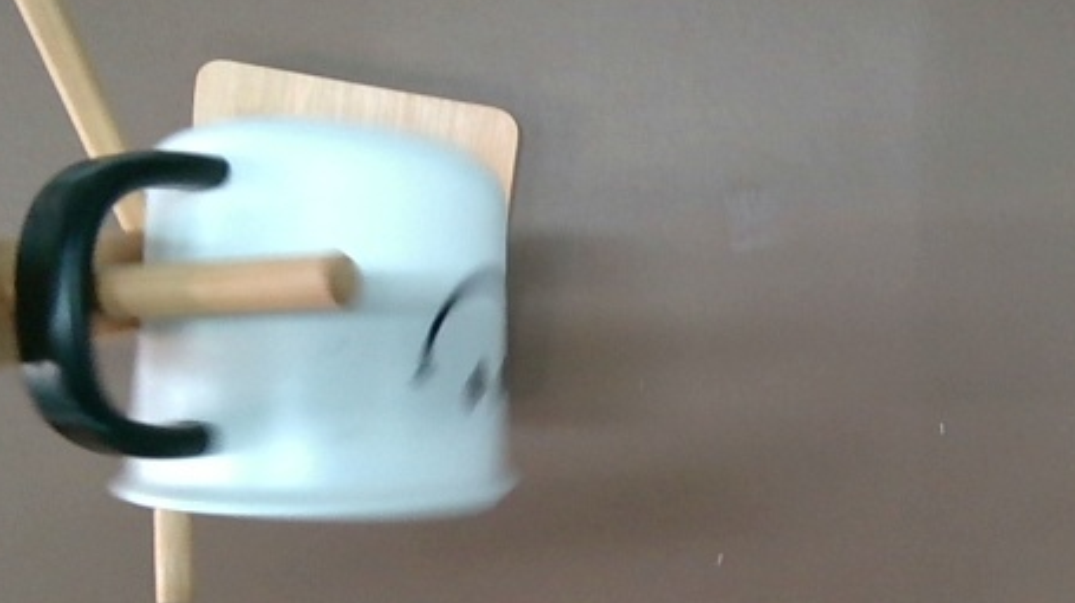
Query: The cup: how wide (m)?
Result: 0.104 metres or so.
